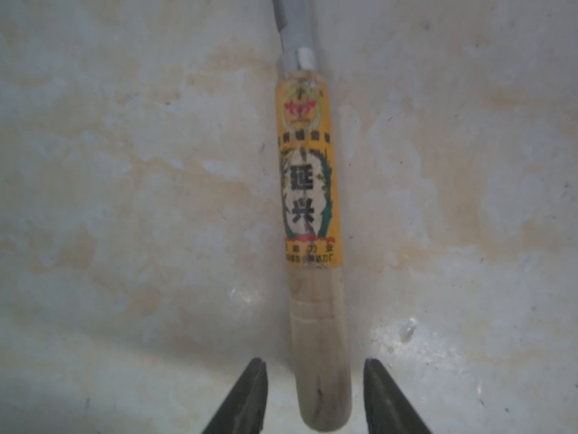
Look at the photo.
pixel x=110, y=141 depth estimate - 10.5cm
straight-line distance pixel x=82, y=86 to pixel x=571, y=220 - 20.3cm
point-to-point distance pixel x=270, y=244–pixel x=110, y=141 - 7.5cm
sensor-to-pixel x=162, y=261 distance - 10.7cm
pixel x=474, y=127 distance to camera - 9.2cm
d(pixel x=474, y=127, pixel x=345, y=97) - 5.2cm
